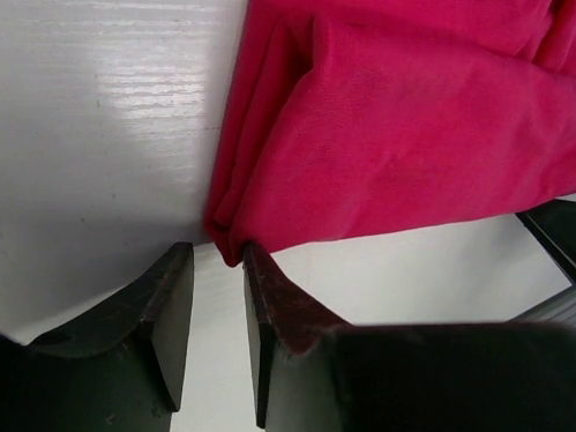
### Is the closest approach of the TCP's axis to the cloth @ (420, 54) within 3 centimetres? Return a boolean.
false

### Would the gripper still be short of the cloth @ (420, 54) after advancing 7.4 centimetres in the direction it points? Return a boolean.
false

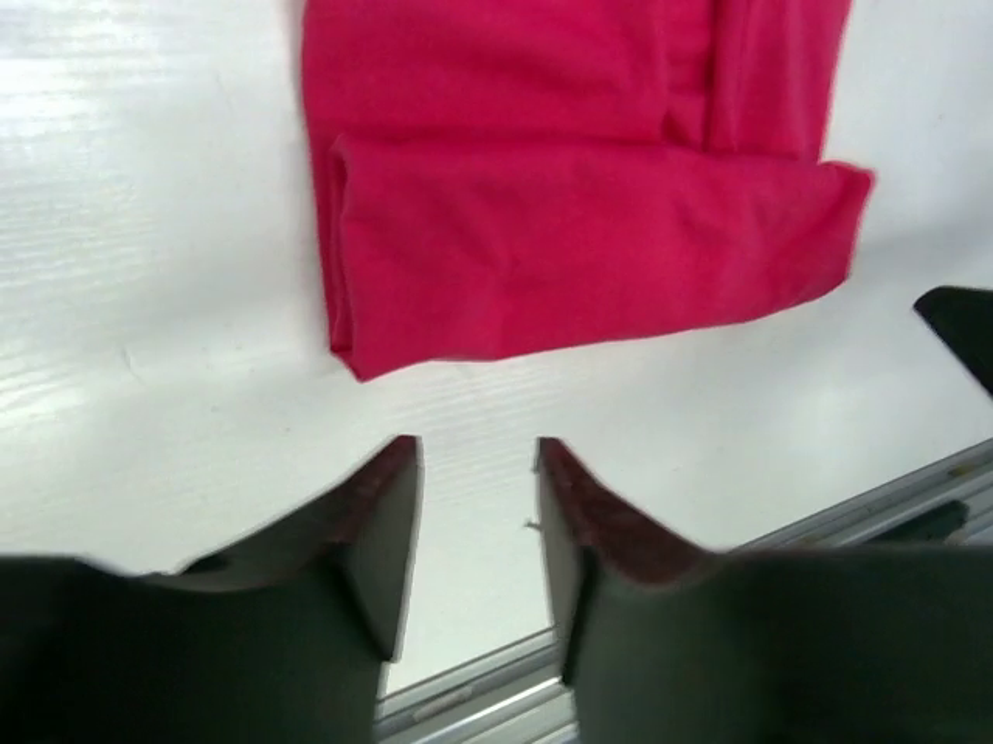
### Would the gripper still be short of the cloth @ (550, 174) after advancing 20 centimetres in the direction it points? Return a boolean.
false

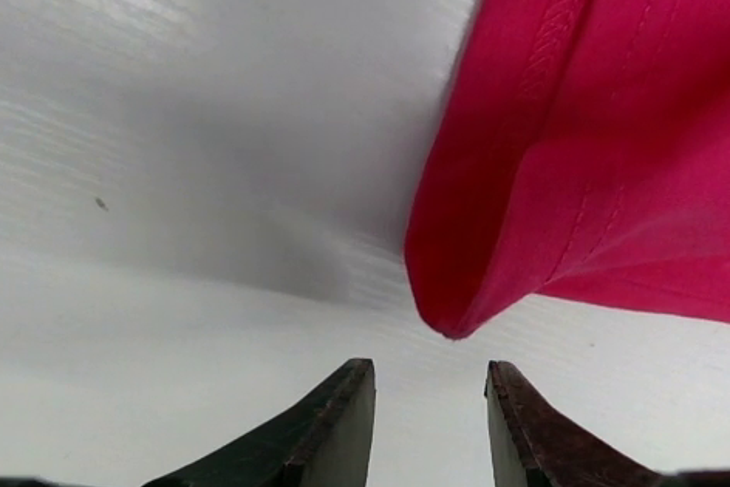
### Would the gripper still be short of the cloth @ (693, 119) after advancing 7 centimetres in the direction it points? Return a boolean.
false

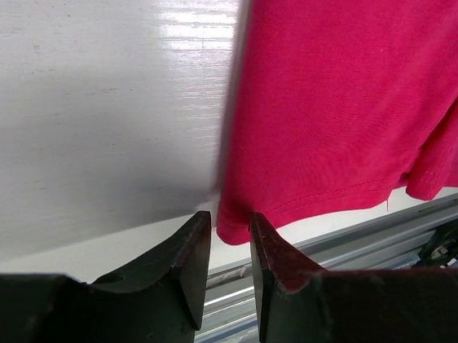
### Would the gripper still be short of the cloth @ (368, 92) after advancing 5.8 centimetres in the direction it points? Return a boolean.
false

